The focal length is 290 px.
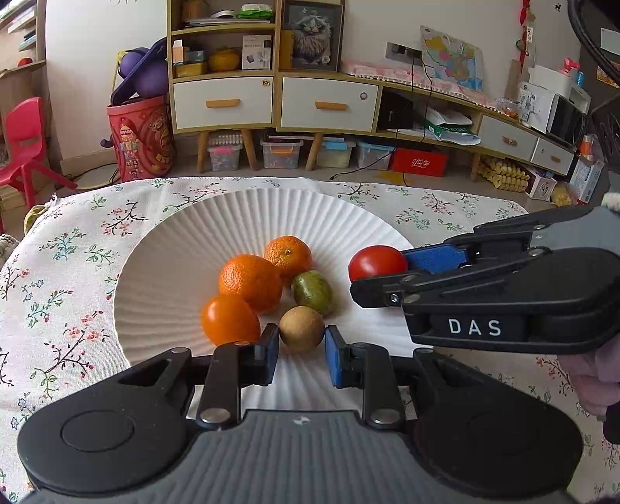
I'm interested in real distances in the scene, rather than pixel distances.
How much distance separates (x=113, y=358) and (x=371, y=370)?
170 millimetres

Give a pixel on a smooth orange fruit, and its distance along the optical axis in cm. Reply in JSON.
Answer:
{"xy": [231, 320], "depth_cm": 15.2}

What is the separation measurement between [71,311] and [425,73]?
1372mm

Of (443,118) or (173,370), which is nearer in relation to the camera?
(173,370)

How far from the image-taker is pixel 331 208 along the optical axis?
0.819 ft

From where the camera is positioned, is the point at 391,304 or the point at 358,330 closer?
the point at 391,304

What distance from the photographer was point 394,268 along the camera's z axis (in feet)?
0.55

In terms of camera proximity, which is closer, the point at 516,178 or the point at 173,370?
the point at 173,370

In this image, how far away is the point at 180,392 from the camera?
76 mm

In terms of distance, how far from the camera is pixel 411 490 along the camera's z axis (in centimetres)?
3.7

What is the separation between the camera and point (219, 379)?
77 mm

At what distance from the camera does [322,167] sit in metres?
1.18

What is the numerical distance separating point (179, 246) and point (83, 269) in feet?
0.36

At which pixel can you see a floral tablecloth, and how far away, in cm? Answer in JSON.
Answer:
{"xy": [70, 271], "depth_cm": 20.8}

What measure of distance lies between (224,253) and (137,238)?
108 millimetres

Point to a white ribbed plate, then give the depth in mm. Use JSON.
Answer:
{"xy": [252, 217], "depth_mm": 245}

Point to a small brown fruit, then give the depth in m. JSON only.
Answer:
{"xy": [301, 328], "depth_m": 0.150}

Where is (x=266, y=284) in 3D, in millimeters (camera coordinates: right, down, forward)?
(-22, 12, 178)

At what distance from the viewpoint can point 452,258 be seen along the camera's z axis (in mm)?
156

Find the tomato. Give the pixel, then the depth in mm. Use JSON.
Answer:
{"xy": [376, 263], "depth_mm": 168}

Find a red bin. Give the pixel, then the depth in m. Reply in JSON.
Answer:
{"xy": [142, 144], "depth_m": 0.919}

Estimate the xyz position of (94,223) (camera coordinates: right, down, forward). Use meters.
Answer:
(-0.227, -0.045, 0.255)

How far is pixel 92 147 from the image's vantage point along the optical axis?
1.09 m
